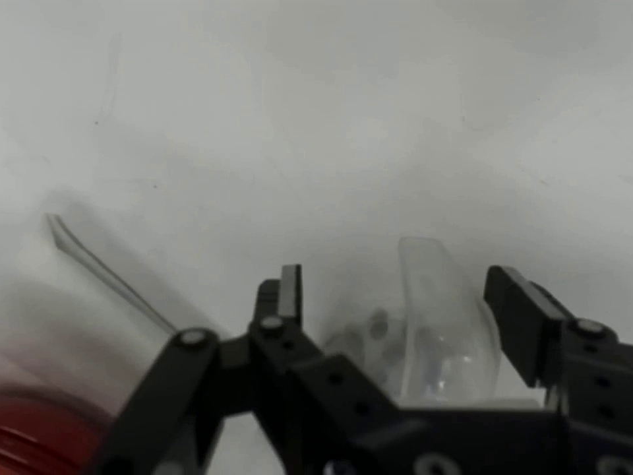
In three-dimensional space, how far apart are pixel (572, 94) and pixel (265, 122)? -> 12.4 centimeters
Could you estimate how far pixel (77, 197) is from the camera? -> 21.4 centimeters
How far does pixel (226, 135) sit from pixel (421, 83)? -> 8.3 centimeters
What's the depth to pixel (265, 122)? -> 20.2 centimeters
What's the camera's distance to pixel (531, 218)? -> 21.4 centimeters
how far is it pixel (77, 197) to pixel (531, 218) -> 20.1 centimeters
